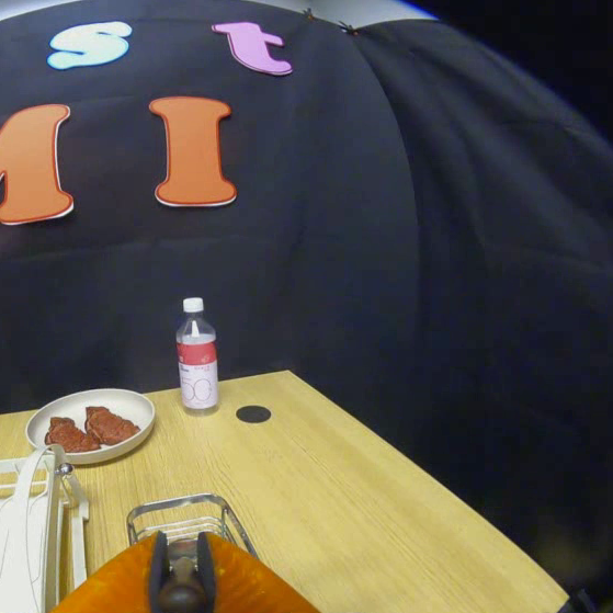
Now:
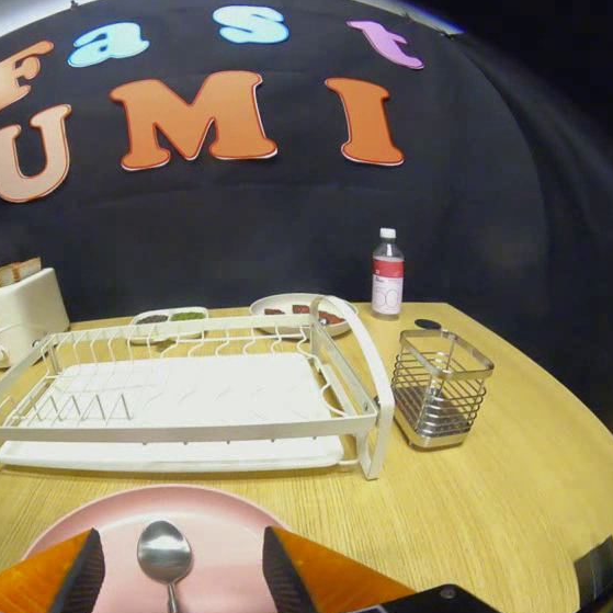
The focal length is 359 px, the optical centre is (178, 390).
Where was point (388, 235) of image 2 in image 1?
[194, 308]
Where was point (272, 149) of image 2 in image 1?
[67, 205]
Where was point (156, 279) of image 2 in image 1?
out of view
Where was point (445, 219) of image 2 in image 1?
[292, 267]
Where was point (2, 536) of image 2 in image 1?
out of view
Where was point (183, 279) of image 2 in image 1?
out of view
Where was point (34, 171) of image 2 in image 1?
out of view
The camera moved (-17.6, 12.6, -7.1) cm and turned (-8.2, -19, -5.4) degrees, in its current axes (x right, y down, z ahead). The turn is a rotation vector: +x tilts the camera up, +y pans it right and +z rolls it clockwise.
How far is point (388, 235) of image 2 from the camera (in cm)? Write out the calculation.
In image 1: (194, 308)
Lens distortion: too large to triangulate
Estimated depth ≈ 49.2 cm
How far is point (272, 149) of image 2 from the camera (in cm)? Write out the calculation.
In image 1: (67, 205)
Lens distortion: too large to triangulate
Estimated depth ≈ 57.4 cm
